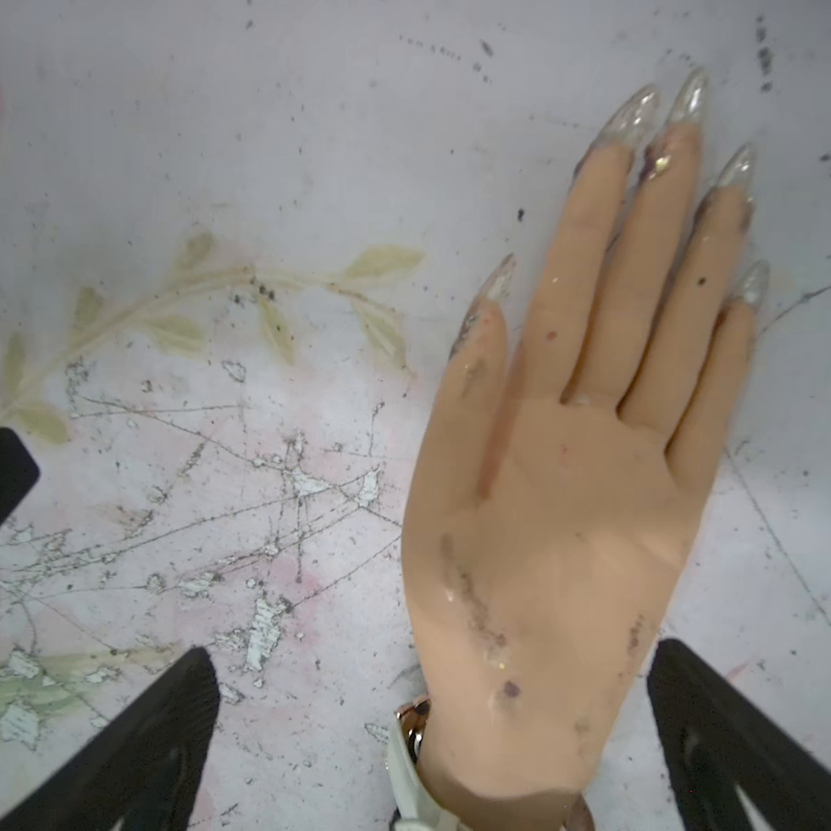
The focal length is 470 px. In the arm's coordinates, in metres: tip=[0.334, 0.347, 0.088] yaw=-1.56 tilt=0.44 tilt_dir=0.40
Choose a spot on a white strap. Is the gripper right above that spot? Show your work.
White strap: at (413, 806)
Spot straight below the gripper: (445, 620)
Error right in the image ≈ -0.012 m
Error up in the image ≈ -0.061 m
Image right, in the arm's axes = (cos(yaw), sin(yaw)) = (cos(-1.56), sin(-1.56)) = (0.011, -1.000)
Image up, in the arm's axes = (-sin(yaw), cos(yaw)) = (1.000, 0.011)
Move = error right × image right + error up × image up = -0.012 × (0.011, -1.000) + (-0.061) × (1.000, 0.011) = (-0.061, 0.011) m
New position = tip + move = (0.334, 0.347) + (-0.061, 0.011) = (0.273, 0.358) m
Distance to move = √((-0.061)² + 0.011²) = 0.062 m
Lined up (within 0.02 m)? 0.062 ≥ 0.02, so no
